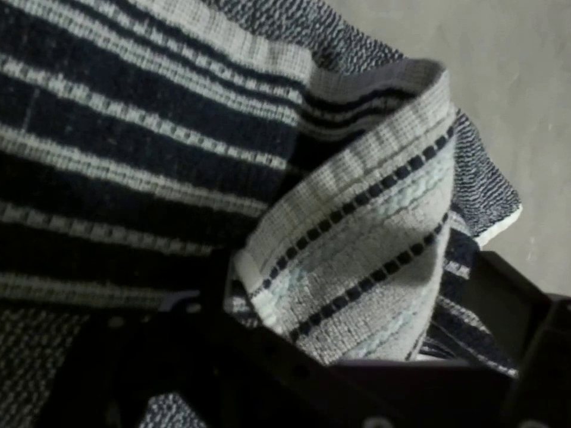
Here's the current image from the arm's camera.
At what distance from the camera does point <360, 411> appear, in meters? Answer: Approximately 0.072 m
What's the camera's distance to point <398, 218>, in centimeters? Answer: Approximately 15.8 cm
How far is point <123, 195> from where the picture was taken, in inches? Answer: Approximately 5.4 in
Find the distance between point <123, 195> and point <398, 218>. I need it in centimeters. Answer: Approximately 9.5 cm
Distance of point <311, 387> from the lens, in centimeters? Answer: Approximately 7.9 cm
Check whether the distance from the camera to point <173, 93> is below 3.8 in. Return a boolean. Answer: False
